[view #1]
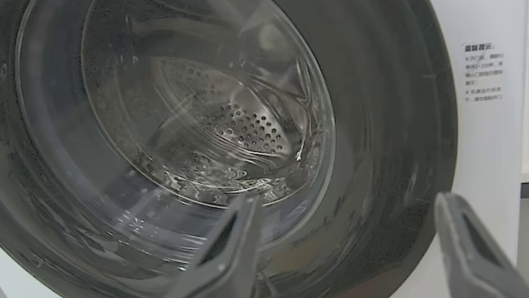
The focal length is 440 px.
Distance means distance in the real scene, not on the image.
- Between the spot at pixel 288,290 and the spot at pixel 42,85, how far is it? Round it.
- The spot at pixel 288,290 lies at a distance from the spot at pixel 42,85 of about 0.31 m.
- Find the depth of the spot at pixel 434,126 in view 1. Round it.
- The camera's distance to the spot at pixel 434,126 in view 1 comes out to 0.31 m.
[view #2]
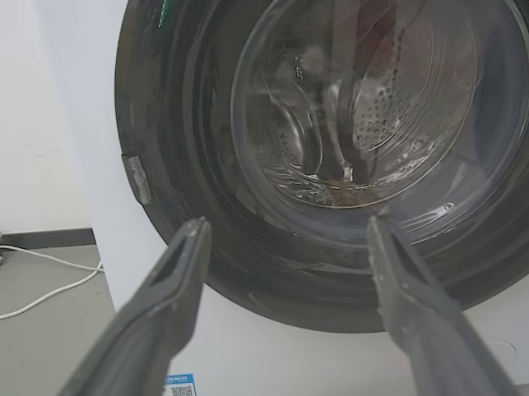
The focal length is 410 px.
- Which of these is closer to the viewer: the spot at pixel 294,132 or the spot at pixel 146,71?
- Between the spot at pixel 294,132 and the spot at pixel 146,71, the lens is nearest to the spot at pixel 146,71.
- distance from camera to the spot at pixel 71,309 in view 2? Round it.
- From where the picture was taken, the spot at pixel 71,309 in view 2 is about 0.96 m away.
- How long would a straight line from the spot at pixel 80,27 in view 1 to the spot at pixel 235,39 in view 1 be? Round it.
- The distance separating the spot at pixel 80,27 in view 1 and the spot at pixel 235,39 in view 1 is roughly 0.14 m.
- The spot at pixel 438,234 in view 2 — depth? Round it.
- From where the picture was taken, the spot at pixel 438,234 in view 2 is about 0.46 m away.
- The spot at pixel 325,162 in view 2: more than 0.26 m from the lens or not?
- yes
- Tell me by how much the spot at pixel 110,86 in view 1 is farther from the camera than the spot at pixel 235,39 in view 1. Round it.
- Measured from the camera, the spot at pixel 110,86 in view 1 sits behind the spot at pixel 235,39 in view 1 by 0.07 m.
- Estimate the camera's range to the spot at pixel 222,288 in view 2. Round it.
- From the look of it, the spot at pixel 222,288 in view 2 is 0.45 m from the camera.
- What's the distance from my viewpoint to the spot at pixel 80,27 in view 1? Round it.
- The camera is separated from the spot at pixel 80,27 in view 1 by 0.45 m.
